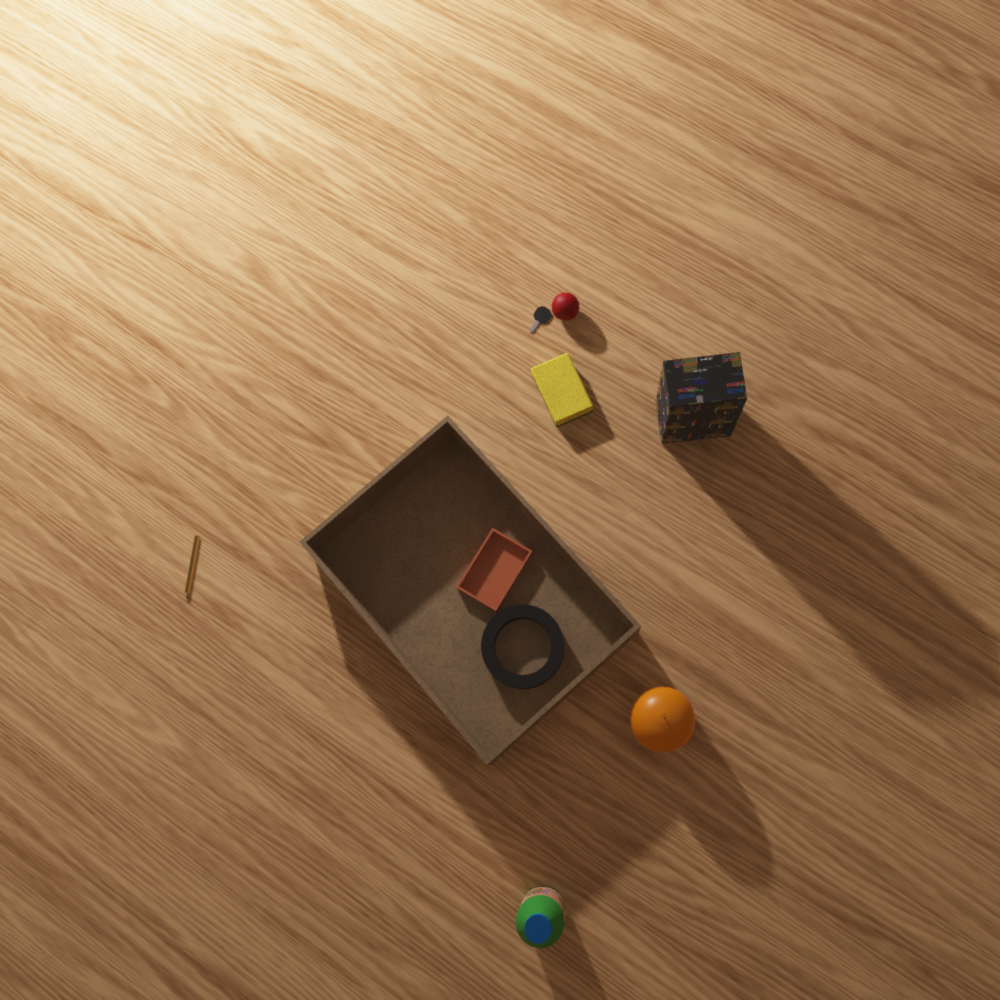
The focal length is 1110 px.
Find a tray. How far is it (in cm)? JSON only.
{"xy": [494, 570], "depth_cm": 150.4}
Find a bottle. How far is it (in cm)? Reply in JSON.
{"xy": [541, 917], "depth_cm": 123.0}
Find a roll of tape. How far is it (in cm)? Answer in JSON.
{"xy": [518, 615], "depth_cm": 146.6}
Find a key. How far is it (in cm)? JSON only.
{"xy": [540, 317], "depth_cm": 158.9}
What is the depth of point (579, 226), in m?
1.622
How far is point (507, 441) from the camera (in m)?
1.552
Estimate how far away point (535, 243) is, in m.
1.620
